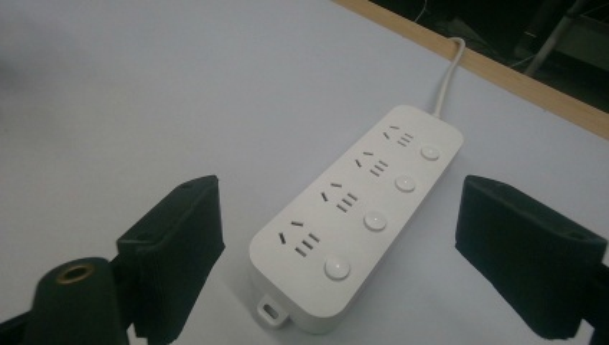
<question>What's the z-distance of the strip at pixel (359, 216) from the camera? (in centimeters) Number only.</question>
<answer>20.3</answer>
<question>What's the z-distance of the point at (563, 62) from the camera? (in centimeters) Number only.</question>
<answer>130.2</answer>
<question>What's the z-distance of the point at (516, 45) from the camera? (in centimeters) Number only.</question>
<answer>135.1</answer>
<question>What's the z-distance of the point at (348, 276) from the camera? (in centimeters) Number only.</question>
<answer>17.7</answer>
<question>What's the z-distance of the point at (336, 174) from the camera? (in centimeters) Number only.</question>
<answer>22.5</answer>
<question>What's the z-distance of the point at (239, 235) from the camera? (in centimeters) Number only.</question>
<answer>22.3</answer>
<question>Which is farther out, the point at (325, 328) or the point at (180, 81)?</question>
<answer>point at (180, 81)</answer>
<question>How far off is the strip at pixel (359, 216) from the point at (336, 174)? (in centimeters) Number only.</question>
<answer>3.7</answer>
